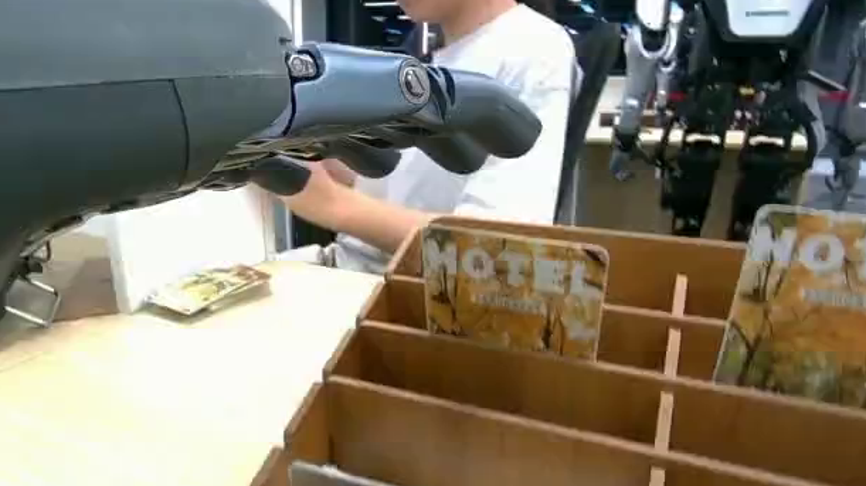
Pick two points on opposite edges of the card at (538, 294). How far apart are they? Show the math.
Actual size ~ 5.2 cm
Opposite edges: (426, 279), (603, 304)
Size in pixels = sqrt((603 - 426)**2 + (304 - 279)**2) = 179 px
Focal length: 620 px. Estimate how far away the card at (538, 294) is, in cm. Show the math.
Distance = focal length * actual size / size in pixels = 620 * 5.2 / 179 = 18.0 cm
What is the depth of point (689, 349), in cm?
18.5
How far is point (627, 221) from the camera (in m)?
2.347
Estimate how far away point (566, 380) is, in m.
0.181
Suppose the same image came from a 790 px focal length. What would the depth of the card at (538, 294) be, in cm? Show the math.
Distance = focal length * actual size / size in pixels = 790 * 5.2 / 179 = 22.9 cm
